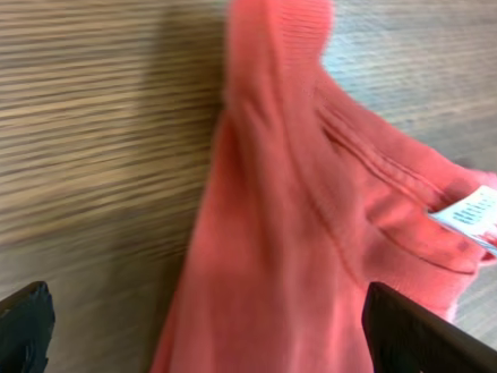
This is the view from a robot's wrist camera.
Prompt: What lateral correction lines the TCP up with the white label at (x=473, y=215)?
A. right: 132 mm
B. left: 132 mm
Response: A

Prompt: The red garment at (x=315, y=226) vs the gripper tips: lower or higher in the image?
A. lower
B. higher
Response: B

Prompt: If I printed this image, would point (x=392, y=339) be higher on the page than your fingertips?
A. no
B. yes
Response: A

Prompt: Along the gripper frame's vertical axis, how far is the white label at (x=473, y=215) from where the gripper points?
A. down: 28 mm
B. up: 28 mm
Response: A

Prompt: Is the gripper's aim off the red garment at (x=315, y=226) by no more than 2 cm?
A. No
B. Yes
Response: A

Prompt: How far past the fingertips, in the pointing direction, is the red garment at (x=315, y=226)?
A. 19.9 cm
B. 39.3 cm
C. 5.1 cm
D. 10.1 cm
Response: C

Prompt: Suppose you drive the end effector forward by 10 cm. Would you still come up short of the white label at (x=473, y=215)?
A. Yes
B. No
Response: B

